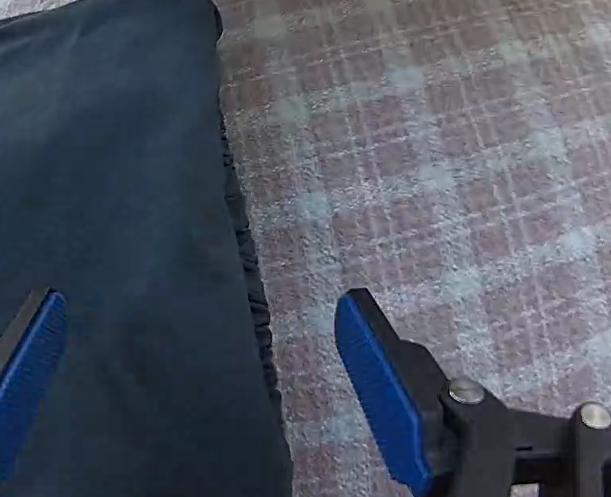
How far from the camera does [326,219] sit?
0.549 ft

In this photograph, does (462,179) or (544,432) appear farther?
(462,179)

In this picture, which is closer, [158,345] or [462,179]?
[158,345]

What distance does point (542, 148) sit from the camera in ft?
0.535

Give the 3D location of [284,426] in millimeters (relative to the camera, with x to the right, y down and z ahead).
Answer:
(-5, 59, 156)

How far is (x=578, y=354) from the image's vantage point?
149mm

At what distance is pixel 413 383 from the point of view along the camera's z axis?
8.6 centimetres

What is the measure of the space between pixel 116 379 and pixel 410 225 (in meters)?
0.106

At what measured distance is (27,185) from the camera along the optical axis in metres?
0.148

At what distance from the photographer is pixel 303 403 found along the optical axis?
0.157 m

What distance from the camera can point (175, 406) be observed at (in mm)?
136

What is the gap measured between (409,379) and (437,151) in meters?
0.102

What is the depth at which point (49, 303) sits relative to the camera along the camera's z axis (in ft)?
0.325

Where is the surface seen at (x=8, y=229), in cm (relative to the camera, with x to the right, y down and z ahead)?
(-10.2, -0.4, 14.7)

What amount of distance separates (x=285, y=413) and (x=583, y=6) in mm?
201

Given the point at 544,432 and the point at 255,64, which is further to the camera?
the point at 255,64

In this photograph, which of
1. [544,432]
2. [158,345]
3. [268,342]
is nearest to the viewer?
[544,432]

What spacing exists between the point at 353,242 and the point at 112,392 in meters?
0.091

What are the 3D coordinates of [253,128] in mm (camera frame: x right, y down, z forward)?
(-19, -44, 176)

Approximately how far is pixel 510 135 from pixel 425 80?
38mm

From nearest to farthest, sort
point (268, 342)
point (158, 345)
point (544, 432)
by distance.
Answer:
point (544, 432) < point (158, 345) < point (268, 342)

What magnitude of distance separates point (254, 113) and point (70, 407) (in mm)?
122

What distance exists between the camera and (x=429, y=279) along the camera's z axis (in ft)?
0.526
